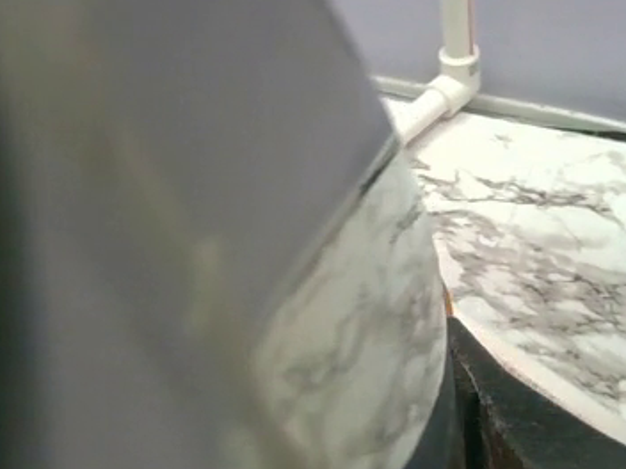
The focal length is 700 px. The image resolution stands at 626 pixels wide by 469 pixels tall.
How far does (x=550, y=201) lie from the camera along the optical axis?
1.682ft

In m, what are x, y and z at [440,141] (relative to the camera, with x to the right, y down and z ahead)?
(0.107, -0.078, 0.578)

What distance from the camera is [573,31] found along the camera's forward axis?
524mm

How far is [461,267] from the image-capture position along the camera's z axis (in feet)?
1.611

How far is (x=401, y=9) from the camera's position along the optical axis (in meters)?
0.585

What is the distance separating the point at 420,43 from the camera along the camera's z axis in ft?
1.978

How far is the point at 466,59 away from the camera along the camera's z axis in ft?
1.845

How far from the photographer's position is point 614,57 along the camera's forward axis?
523mm

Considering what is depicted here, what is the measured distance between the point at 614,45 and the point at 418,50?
0.545 ft

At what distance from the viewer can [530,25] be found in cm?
53.9

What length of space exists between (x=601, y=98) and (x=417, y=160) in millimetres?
161

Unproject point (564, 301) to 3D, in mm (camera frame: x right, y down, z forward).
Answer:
(169, 45, 456)

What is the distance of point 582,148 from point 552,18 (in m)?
0.104

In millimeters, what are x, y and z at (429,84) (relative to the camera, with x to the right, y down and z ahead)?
(98, -126, 581)

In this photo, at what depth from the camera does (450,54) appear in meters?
0.566
